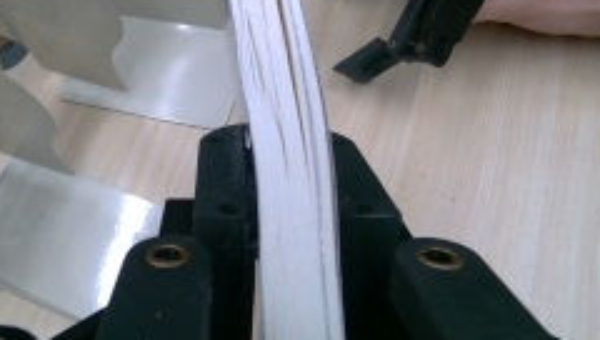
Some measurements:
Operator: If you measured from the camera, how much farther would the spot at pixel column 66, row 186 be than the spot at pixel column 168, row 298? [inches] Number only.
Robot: 11.5
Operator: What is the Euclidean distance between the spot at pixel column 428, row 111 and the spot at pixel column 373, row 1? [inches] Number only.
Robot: 4.0
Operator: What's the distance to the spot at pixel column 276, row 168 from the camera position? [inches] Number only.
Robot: 3.1
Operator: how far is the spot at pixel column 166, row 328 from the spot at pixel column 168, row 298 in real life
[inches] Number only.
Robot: 0.2
